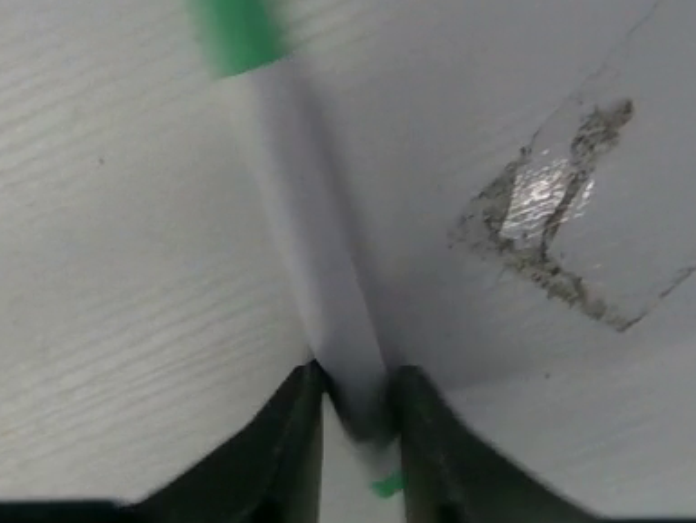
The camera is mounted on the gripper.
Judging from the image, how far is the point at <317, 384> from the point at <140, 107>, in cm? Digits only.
6.1
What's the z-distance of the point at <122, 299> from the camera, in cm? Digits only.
14.7
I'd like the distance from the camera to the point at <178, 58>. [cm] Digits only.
12.7
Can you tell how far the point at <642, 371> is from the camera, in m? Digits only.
0.149
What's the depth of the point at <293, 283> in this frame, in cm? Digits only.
14.2
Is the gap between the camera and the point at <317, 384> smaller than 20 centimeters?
Yes.
